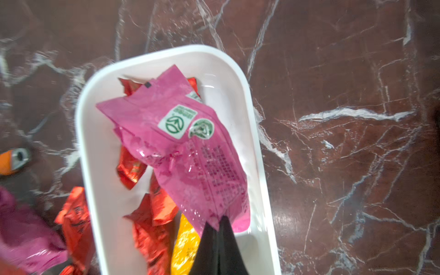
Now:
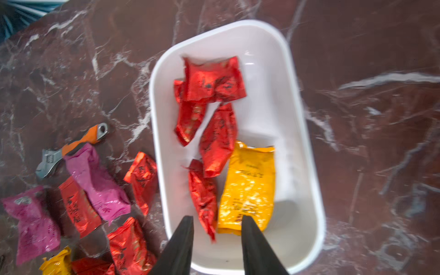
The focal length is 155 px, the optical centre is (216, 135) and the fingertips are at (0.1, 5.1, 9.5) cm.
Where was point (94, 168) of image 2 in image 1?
[7, 213]
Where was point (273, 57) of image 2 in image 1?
[233, 84]
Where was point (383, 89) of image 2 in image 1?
[337, 123]
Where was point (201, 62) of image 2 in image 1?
[151, 83]
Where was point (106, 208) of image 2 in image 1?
[30, 262]
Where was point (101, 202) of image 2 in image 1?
[20, 258]
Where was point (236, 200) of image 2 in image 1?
[190, 250]
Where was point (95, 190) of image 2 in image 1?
[9, 246]
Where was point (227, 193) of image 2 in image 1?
[180, 242]
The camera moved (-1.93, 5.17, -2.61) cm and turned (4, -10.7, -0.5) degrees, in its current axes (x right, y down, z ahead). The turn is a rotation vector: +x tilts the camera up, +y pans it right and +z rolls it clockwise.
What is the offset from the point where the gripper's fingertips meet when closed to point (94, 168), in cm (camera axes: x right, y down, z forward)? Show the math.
Match in image 1: (7, 213)
Lens distortion: small
Corrected for the turn = (7, 213) rotated by (-4, 10.7, 0.5) degrees = (67, 209)
Shift in y = 209 - 168 = 41 px
Pixels from centre = 209 - 135 = 74 px
Depth = (focal length * move down - pixels from centre * move ahead) / shift = (155 * 5.17 - 74 * (-2.61)) / 41 = (801.35 - (-193.14)) / 41 = 994.49 / 41 = 24.3 cm
Right of the camera ~ -19.2 cm
Down from the camera ~ 4.8 cm
From the fingertips = (right, down, depth) - fingertips = (-19.2, 4.8, 24.3) - (0.1, 5.1, 9.5) = (-19.3, -0.3, 14.8) cm
Between the fingers? no
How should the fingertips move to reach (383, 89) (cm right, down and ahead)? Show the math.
Match in image 1: (337, 123)
Lens distortion: small
Corrected for the turn = (337, 123) rotated by (-4, 10.7, 0.5) degrees = (392, 134)
Shift in y = 134 - 89 = 45 px
Pixels from centre = 134 - 135 = -1 px
Depth = (focal length * move down - pixels from centre * move ahead) / shift = (155 * 5.17 - (-1) * (-2.61)) / 45 = (801.35 - 2.61) / 45 = 798.74 / 45 = 17.7 cm
Right of the camera ~ 19.2 cm
Down from the camera ~ -5.0 cm
From the fingertips = (right, down, depth) - fingertips = (19.2, -5.0, 17.7) - (0.1, 5.1, 9.5) = (19.1, -10.1, 8.2) cm
Between the fingers? no
